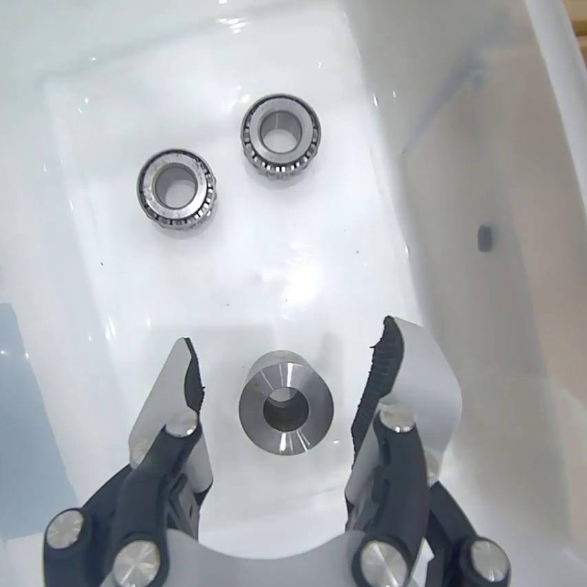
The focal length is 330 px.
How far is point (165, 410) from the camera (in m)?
0.093
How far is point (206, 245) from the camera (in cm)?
17.3
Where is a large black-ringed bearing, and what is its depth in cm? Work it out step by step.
Pixel: (269, 113)
Edges: (252, 163), (309, 106)
Span in pixels = sqrt((309 - 252)^2 + (163 - 106)^2) = 81 px
Actual span: about 3.8 cm
Distance = focal length * actual span / span in pixels = 330 * 3.8 / 81 = 15.5 cm
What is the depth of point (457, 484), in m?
0.178
